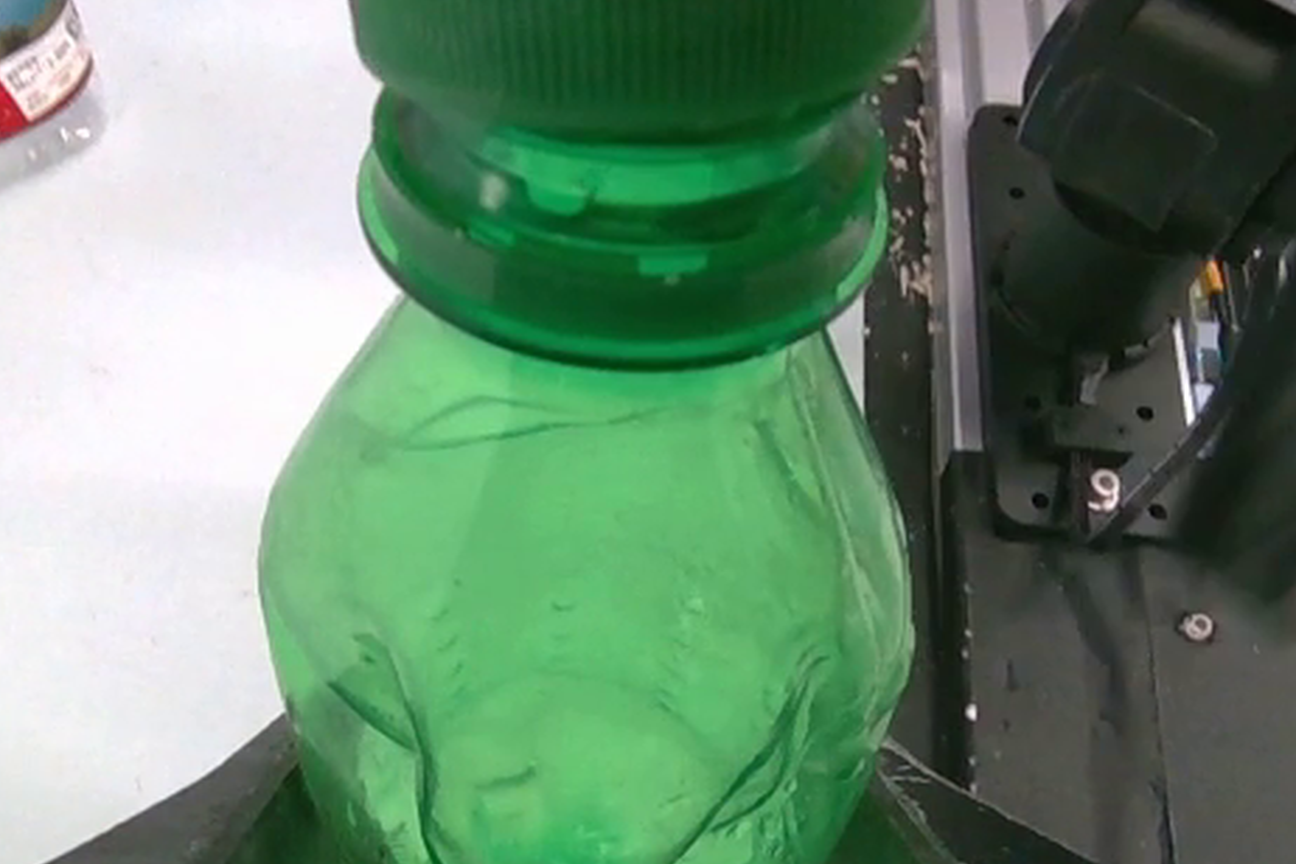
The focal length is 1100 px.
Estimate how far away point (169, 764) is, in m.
0.349
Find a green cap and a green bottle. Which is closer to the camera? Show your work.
Green cap: at (624, 21), depth ≈ 5.3 cm
Green bottle: at (587, 559), depth ≈ 8.1 cm
Comparison: 5.3 < 8.1
Closer: green cap
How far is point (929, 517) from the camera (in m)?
0.396
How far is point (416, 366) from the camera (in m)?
0.082
